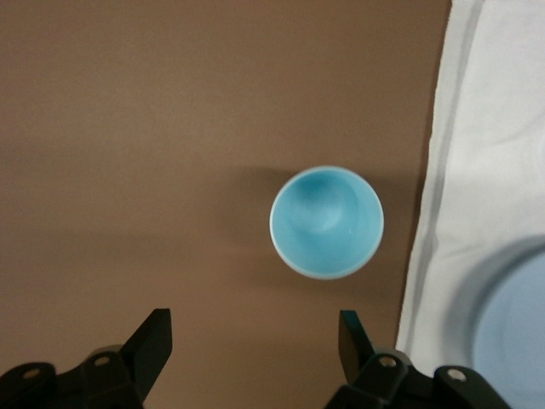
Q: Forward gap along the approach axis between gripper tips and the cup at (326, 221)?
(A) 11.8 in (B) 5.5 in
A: (B)
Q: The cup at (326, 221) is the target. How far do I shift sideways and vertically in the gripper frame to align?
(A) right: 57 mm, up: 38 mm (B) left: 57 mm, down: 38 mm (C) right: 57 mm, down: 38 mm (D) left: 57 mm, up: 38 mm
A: (A)
